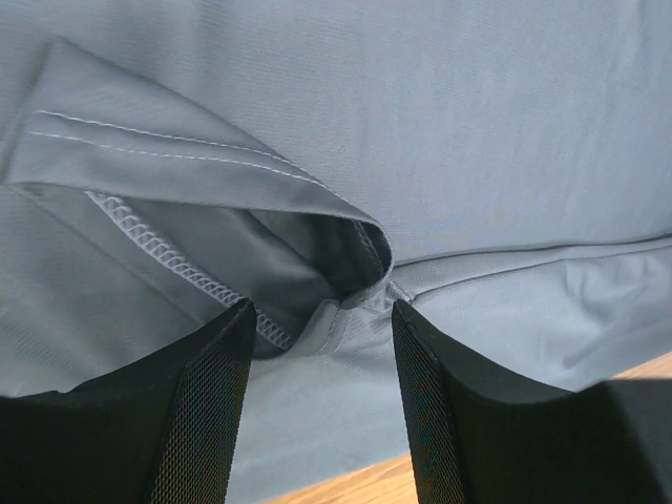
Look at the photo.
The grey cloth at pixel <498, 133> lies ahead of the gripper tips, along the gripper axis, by 8.4 cm.
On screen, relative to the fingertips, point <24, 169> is higher.
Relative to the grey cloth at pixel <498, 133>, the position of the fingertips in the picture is lower.
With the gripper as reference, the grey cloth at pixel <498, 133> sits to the right.
